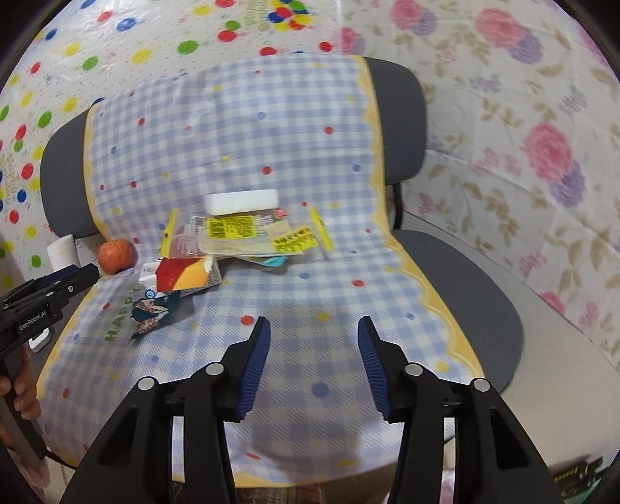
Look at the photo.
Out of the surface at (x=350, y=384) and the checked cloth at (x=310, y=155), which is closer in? That would be the surface at (x=350, y=384).
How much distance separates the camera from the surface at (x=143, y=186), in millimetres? About 332 mm from the camera.
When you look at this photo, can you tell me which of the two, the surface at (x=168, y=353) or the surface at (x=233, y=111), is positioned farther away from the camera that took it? Probably the surface at (x=233, y=111).
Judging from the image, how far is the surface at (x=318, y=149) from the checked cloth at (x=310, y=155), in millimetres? Somewhere around 19 mm.
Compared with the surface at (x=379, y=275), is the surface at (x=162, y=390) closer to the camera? yes
